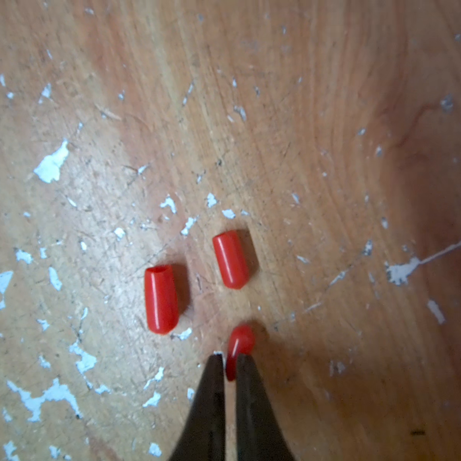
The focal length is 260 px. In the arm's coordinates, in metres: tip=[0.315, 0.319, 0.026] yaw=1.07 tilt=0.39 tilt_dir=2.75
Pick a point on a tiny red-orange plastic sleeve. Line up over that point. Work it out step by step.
Tiny red-orange plastic sleeve: at (240, 342)
Spot straight below the gripper: (239, 373)
Offset right in the picture ≈ 0.000 m
Offset up in the picture ≈ 0.009 m
Picture right, in the arm's axes = (cos(yaw), sin(yaw)) = (cos(1.07), sin(1.07)) = (0.480, 0.877)
Picture up, in the arm's axes = (-sin(yaw), cos(yaw)) = (-0.877, 0.480)
Move = offset right * picture right + offset up * picture up = 0.000 * (0.480, 0.877) + 0.009 * (-0.877, 0.480) = (-0.008, 0.004) m
Goal = tip + move = (0.315, 0.319) + (-0.008, 0.004) = (0.307, 0.323) m
Length of the move = sqrt((-0.008)^2 + 0.004^2) = 0.009 m
Lined up to begin with (within 0.02 m)? 0.009 < 0.02, so yes
